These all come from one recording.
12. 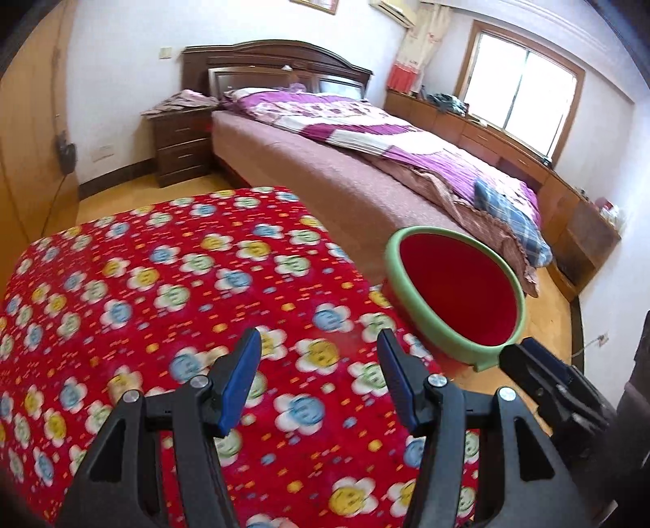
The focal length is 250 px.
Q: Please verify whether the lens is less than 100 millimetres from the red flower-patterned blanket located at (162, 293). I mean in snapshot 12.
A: no
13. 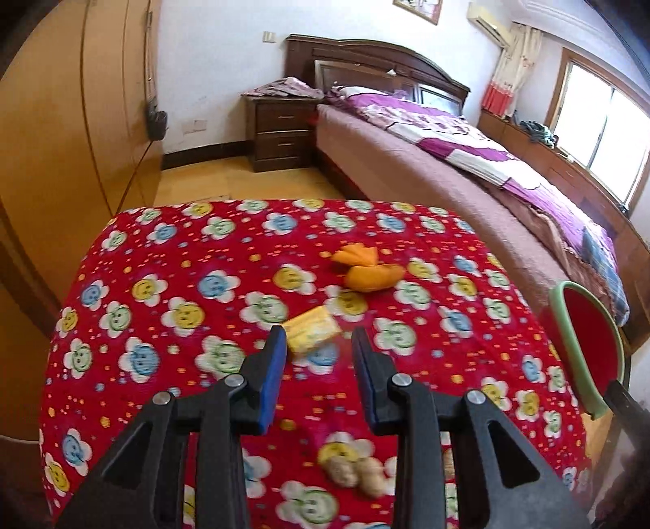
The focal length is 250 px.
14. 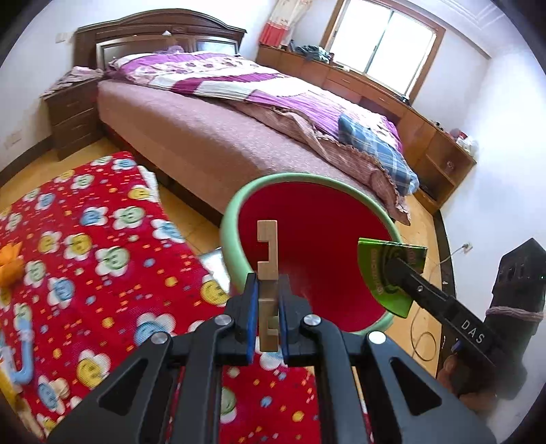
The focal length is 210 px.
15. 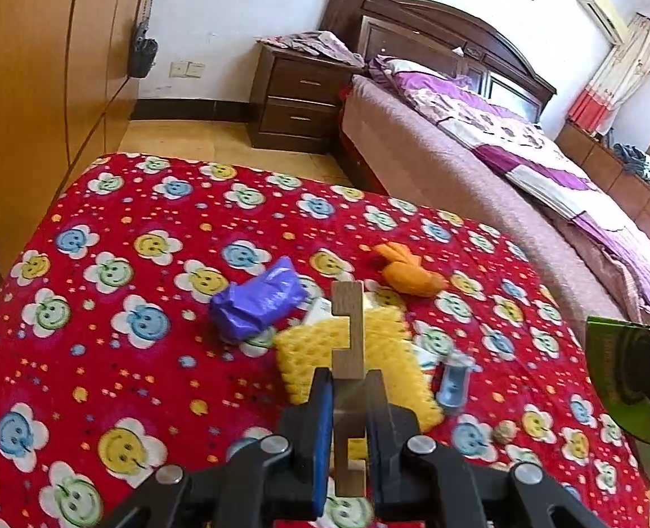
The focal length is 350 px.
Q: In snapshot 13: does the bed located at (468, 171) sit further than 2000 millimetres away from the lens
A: no
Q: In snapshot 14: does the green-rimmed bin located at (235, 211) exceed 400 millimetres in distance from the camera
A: no
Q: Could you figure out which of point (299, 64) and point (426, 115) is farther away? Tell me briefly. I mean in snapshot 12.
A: The more distant is point (426, 115).
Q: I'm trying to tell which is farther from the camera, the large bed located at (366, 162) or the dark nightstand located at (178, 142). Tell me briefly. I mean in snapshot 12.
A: I think the dark nightstand.
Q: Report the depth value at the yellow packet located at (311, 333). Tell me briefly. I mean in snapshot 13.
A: Approximately 180 millimetres.
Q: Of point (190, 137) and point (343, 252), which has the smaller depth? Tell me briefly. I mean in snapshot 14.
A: The closer one is point (343, 252).
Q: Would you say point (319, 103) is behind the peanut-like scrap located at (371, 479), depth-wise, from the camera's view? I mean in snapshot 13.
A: yes
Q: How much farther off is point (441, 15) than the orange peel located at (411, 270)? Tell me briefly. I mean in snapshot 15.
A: Roughly 1348 millimetres farther from the camera.
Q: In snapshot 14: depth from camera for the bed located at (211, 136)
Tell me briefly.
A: Somewhere near 629 millimetres.
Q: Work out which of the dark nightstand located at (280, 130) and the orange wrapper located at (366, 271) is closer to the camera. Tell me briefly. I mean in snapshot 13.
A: That would be the orange wrapper.
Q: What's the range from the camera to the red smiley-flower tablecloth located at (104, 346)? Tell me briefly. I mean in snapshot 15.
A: 179 millimetres.
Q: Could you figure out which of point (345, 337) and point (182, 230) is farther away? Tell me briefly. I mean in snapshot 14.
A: Point (182, 230), by depth.
